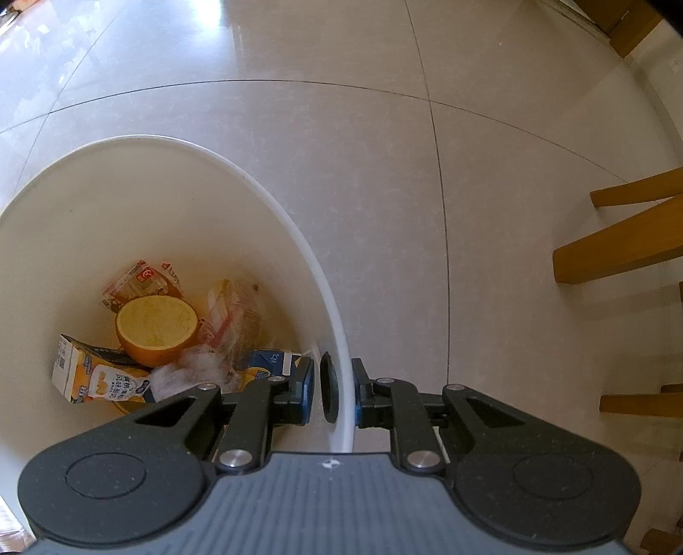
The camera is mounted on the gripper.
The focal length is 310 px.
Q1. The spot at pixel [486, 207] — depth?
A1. about 16.7 in

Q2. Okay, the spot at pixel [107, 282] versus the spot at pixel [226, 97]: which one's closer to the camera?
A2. the spot at pixel [107, 282]

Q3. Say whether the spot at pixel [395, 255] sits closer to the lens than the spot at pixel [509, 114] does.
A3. yep

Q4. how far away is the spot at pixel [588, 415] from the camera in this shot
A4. about 16.6 in

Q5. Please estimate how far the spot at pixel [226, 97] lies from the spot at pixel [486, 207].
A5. about 15.4 in

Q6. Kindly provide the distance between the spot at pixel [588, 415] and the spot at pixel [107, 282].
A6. about 26.6 in

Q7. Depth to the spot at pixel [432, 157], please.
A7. about 16.2 in

